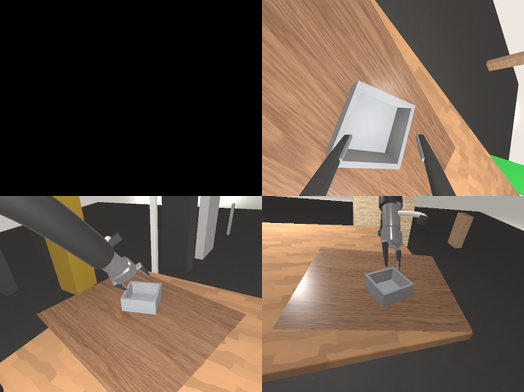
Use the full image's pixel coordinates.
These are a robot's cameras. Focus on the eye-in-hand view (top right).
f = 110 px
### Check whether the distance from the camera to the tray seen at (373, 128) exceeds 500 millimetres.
No.

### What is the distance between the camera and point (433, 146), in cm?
About 28.9 centimetres from the camera.

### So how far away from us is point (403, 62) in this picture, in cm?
It's 24.4 centimetres away.

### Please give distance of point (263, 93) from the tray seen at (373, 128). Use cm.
Somewhere around 15.3 centimetres.

